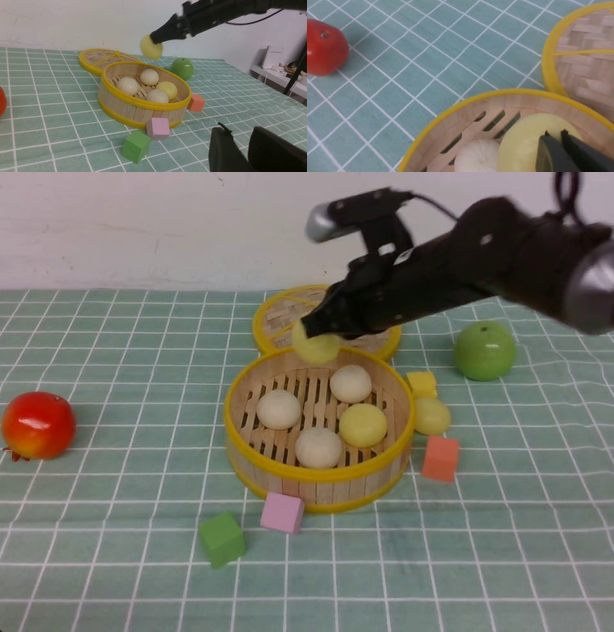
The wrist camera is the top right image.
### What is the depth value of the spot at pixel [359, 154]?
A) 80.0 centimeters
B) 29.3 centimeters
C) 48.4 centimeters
B

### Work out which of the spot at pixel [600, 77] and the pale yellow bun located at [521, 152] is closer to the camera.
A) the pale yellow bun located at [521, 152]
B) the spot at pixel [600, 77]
A

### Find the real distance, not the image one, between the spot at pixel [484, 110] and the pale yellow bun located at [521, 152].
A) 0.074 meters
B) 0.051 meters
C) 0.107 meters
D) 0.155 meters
D

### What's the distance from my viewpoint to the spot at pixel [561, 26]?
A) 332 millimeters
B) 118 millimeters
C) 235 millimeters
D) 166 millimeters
A

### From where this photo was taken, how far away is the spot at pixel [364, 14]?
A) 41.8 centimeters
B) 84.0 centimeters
A

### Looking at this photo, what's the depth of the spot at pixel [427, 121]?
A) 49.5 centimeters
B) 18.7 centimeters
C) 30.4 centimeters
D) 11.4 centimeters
C

